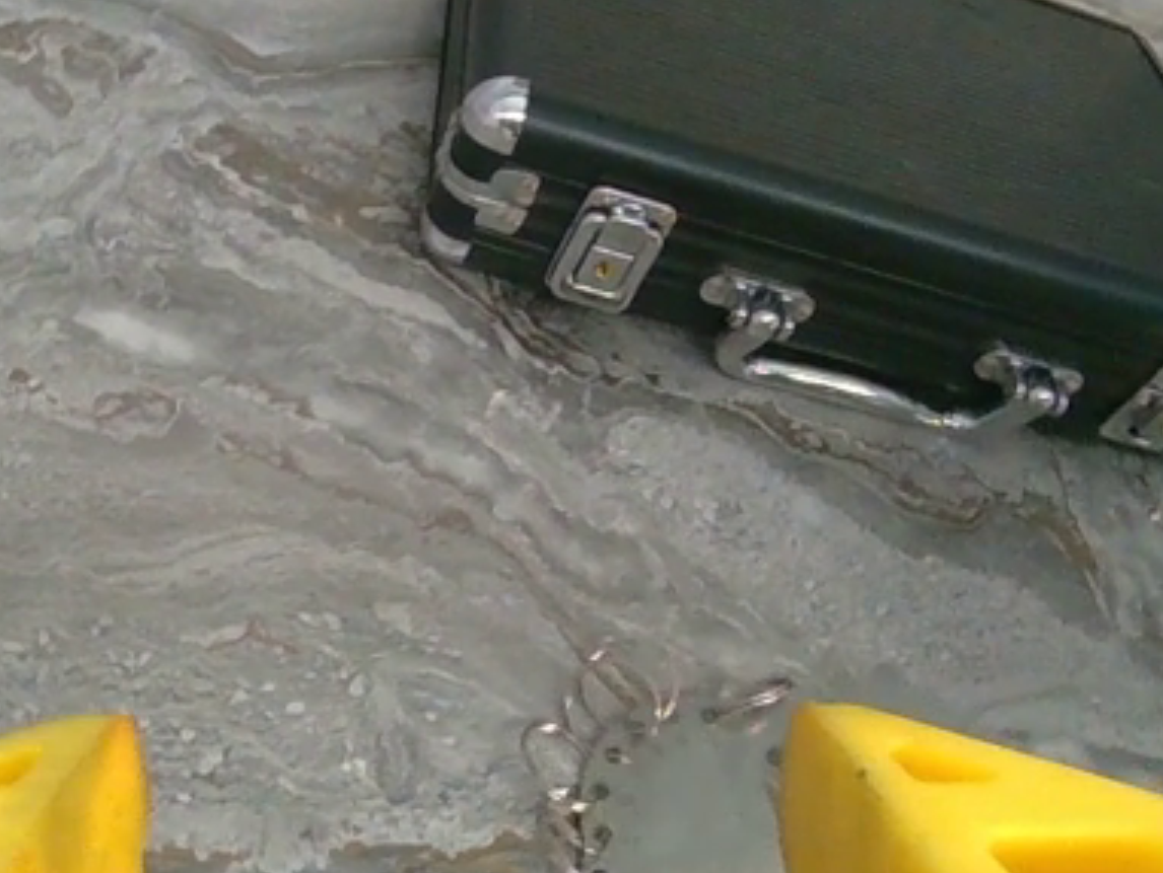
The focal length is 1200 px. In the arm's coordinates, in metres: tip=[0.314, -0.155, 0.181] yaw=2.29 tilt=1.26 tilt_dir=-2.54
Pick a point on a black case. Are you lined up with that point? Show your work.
Black case: pixel (936, 202)
Going straight down, the gripper lands: below the picture
Error right in the picture ≈ 0.180 m
Error up in the picture ≈ 0.241 m
Picture right, in the arm's axes = (cos(yaw), sin(yaw)) = (cos(2.29), sin(2.29)) = (-0.659, 0.752)
Picture up, in the arm's axes = (-sin(yaw), cos(yaw)) = (-0.752, -0.659)
Move = error right × picture right + error up × picture up = 0.180 × (-0.659, 0.752) + 0.241 × (-0.752, -0.659) = (-0.300, -0.023) m
New position = tip + move = (0.314, -0.155) + (-0.300, -0.023) = (0.014, -0.178) m
Length of the move = √((-0.300)² + (-0.023)²) = 0.301 m
Lined up (within 0.02 m)? 0.301 ≥ 0.02, so no
